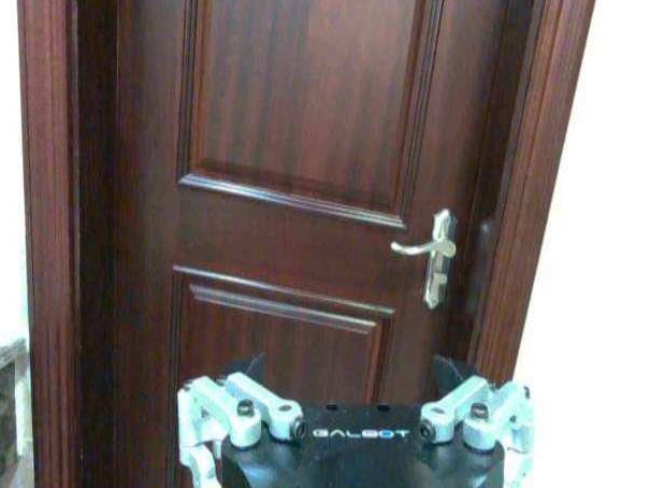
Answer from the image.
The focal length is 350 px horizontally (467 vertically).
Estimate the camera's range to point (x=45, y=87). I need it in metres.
~0.527 metres
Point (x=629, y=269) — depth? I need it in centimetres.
~53.0 centimetres
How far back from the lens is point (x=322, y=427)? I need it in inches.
~5.5 inches
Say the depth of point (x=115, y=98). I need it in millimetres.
~618 millimetres
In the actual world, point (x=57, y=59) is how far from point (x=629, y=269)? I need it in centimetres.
~89.6 centimetres
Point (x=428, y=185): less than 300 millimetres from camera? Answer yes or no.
no
